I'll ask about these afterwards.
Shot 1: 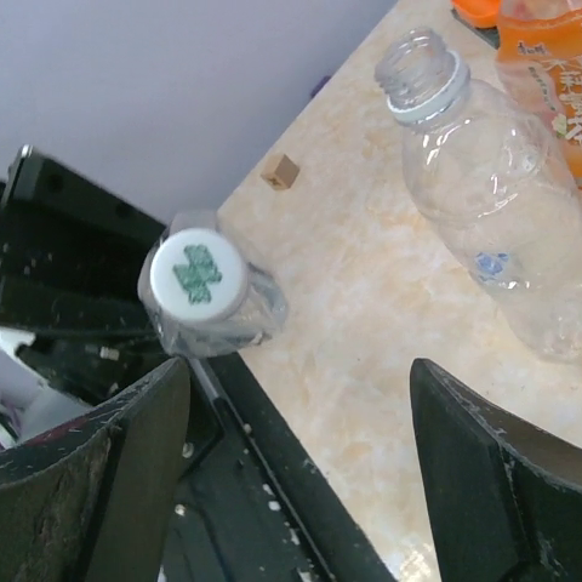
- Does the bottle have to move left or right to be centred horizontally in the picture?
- Left
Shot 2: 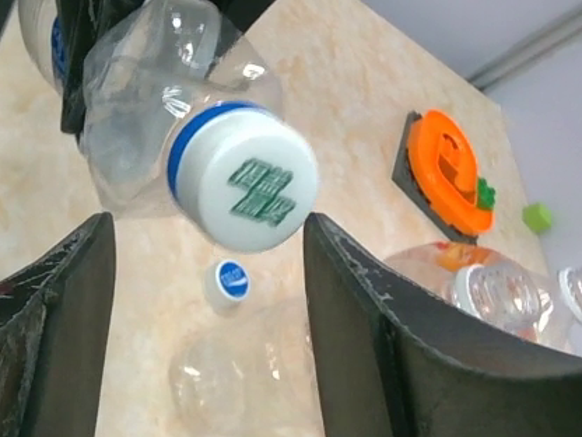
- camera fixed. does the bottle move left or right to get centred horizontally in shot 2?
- Right
